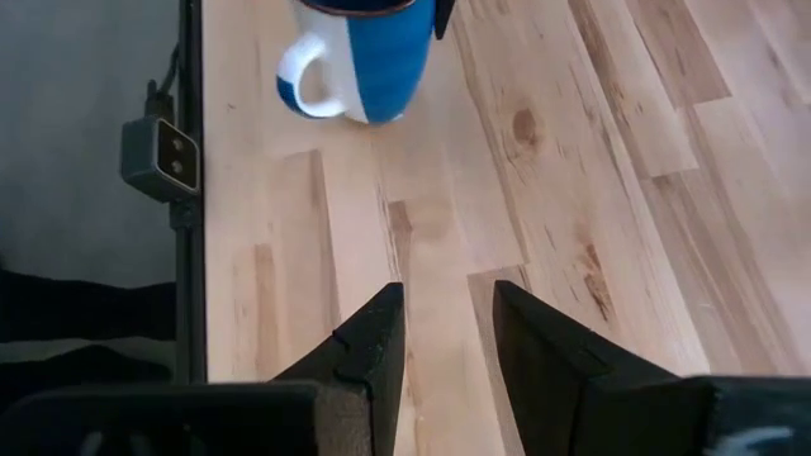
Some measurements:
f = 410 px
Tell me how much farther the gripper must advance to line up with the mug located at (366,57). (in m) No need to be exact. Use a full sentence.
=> The forward distance from the fingertips along the gripper's axis to the mug located at (366,57) is 0.16 m.
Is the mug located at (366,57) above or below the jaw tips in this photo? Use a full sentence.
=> The mug located at (366,57) appears above the jaw tips in the photo.
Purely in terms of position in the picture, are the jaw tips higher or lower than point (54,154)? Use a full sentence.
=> In the picture, the jaw tips appear lower than point (54,154).
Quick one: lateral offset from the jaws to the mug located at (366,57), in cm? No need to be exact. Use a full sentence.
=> The sideways correction needed to align the end effector with the mug located at (366,57) is 4 cm to the left.
